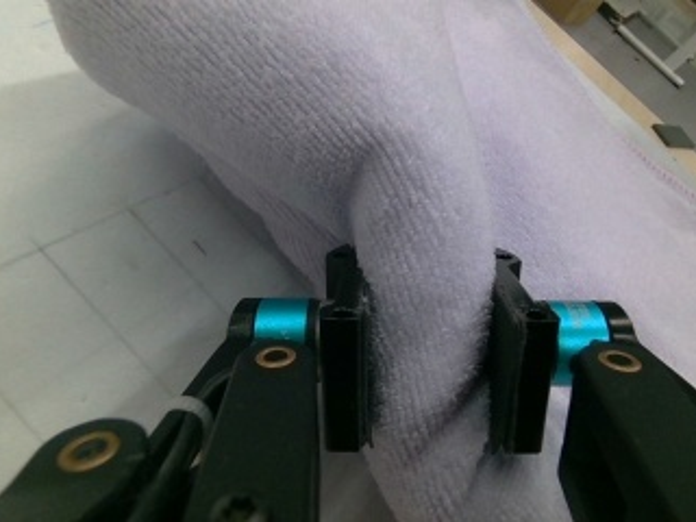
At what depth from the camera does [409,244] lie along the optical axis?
8.0 cm

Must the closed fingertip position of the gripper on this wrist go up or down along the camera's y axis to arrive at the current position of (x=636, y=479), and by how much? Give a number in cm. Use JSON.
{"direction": "down", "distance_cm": 1.7}

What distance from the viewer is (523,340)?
0.232 feet

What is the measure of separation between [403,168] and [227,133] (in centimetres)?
3.0

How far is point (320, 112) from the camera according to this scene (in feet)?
0.25

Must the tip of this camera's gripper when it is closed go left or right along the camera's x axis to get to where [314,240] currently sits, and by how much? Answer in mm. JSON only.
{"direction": "left", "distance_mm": 22}

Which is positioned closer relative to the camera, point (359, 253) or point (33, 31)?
point (359, 253)

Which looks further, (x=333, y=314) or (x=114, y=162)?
(x=114, y=162)

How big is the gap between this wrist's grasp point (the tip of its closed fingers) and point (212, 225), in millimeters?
51

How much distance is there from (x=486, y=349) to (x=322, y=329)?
31 millimetres

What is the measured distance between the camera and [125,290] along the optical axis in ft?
0.33

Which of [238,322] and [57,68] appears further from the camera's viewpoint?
[57,68]

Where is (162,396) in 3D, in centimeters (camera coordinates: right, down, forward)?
(-3.6, 2.6, 9.3)

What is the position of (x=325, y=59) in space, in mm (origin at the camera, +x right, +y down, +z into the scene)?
(-4, -32, 76)

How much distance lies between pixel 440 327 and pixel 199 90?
0.182ft

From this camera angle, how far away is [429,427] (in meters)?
0.08

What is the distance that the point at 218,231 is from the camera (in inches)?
4.60

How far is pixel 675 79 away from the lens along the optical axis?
2.58 m

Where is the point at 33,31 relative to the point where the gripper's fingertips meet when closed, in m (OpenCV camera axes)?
(-0.097, -0.067, 0.012)

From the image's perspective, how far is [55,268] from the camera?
0.318 feet

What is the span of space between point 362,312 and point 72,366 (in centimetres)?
5.6

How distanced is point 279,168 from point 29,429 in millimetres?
61

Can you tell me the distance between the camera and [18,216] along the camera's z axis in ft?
0.33

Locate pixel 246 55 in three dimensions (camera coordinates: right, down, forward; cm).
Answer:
(-1.6, -3.3, 7.7)
